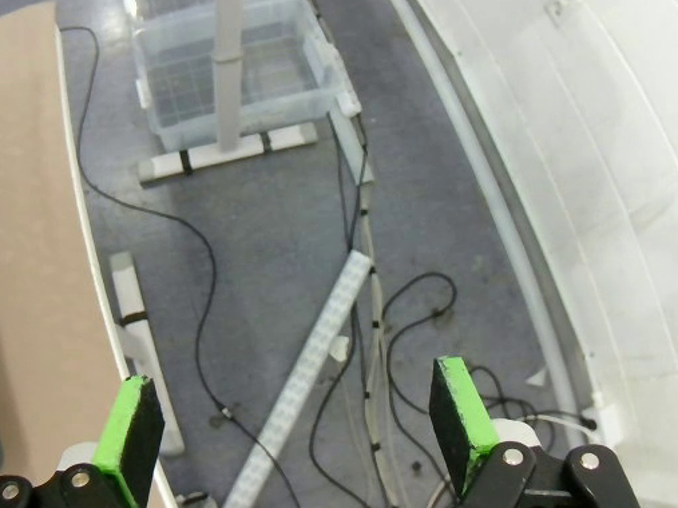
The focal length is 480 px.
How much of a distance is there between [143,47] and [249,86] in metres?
0.35

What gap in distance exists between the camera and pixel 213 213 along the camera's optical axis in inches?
50.02

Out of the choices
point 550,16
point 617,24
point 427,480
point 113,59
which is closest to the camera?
point 617,24

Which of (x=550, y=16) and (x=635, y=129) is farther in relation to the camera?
(x=550, y=16)

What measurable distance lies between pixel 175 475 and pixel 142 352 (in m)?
0.32

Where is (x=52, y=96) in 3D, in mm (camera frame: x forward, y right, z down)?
(343, -238, -132)

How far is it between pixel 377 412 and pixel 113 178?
957mm

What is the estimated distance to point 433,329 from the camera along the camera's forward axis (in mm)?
1299

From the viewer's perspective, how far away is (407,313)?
1.30 m

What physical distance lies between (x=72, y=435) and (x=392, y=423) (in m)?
1.03

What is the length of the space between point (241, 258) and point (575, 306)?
0.94 meters

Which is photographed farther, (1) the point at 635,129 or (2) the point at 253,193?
(2) the point at 253,193

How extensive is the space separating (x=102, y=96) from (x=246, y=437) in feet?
3.50

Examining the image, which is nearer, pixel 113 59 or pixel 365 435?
pixel 365 435

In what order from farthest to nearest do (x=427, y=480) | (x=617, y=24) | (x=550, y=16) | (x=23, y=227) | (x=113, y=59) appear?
(x=113, y=59) > (x=427, y=480) > (x=550, y=16) > (x=617, y=24) > (x=23, y=227)

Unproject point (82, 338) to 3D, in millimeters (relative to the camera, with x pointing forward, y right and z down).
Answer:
(301, -177, 59)

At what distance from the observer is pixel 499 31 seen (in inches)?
48.60

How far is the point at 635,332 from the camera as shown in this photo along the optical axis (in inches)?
41.56

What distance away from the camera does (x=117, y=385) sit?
298 millimetres

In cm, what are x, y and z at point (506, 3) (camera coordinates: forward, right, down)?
(116.0, 46.4, -68.5)

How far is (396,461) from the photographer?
118.3 cm

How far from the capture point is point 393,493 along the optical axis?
115.8 centimetres

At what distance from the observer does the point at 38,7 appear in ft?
1.19
